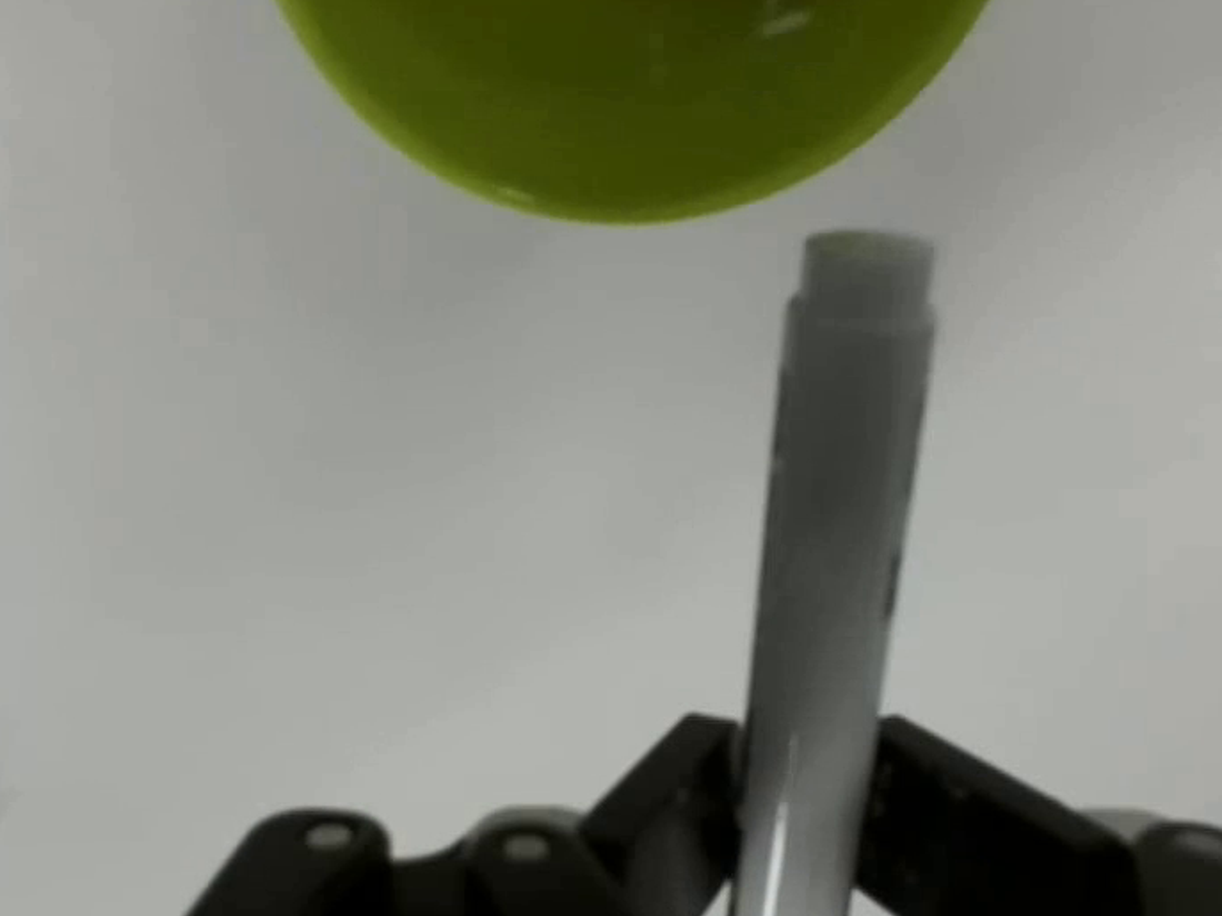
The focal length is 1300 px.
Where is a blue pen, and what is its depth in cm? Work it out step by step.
Pixel: (829, 618)
Edge pixels: (754, 619), (890, 634)
Apparent span = √((890 - 754)² + (634 - 619)²) = 137 px
Actual span ≈ 1.5 cm
Distance from the camera = focal length · actual span / apparent span = 1300 · 1.5 / 137 = 14.2 cm
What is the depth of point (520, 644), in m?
0.404
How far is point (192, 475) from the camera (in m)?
0.350
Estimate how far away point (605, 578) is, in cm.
37.9
